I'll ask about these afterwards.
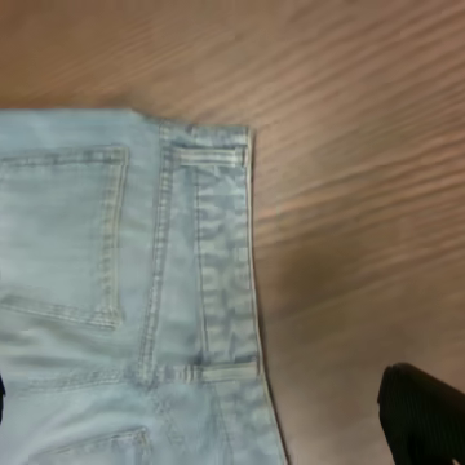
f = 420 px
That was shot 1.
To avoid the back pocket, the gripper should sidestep right.
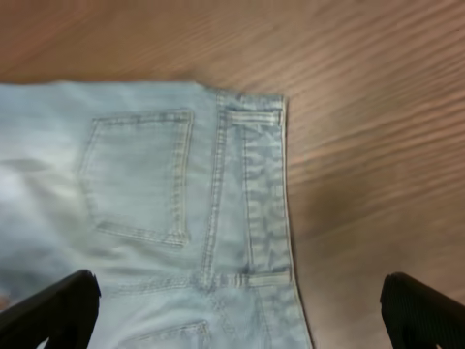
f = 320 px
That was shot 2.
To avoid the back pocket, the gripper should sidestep right.
